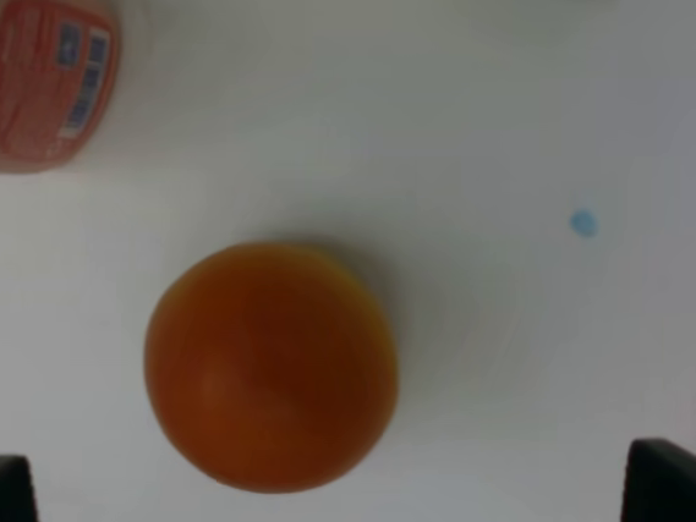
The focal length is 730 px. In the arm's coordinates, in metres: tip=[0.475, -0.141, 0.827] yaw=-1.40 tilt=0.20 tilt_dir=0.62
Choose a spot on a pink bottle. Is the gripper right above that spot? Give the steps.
Pink bottle: at (17, 80)
Spot straight below the gripper: (342, 366)
Offset right in the picture ≈ -0.071 m
Offset up in the picture ≈ 0.068 m
Picture right, in the arm's axes = (cos(yaw), sin(yaw)) = (cos(-1.40), sin(-1.40)) = (0.170, -0.985)
Picture up, in the arm's axes = (-sin(yaw), cos(yaw)) = (0.985, 0.170)
Move = offset right · picture right + offset up · picture up = -0.071 · (0.170, -0.985) + 0.068 · (0.985, 0.170) = (0.055, 0.081) m
Goal = tip + move = (0.475, -0.141) + (0.055, 0.081) = (0.530, -0.060) m
Length of the move = √(0.055² + 0.081²) = 0.098 m
Lined up (within 0.02 m)? 0.098 ≥ 0.02, so no
